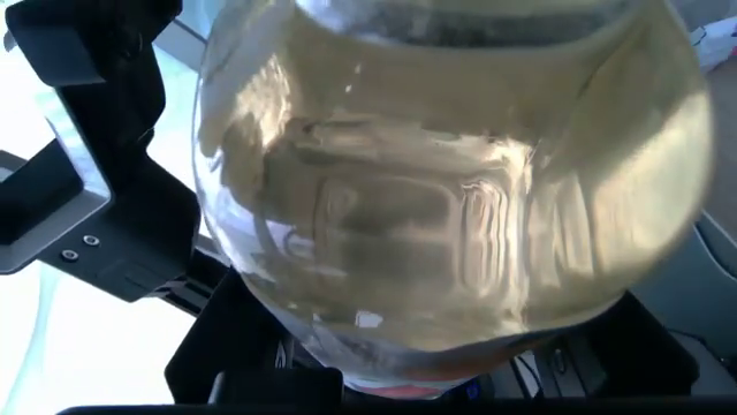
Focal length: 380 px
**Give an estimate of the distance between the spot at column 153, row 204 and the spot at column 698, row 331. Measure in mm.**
roughly 1227 millimetres

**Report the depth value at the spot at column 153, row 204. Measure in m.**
roughly 0.232 metres

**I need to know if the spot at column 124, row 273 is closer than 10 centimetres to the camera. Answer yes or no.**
no

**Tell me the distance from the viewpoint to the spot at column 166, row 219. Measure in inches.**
roughly 9.5 inches

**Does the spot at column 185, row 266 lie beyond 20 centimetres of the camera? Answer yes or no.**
yes

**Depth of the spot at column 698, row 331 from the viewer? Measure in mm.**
roughly 931 millimetres

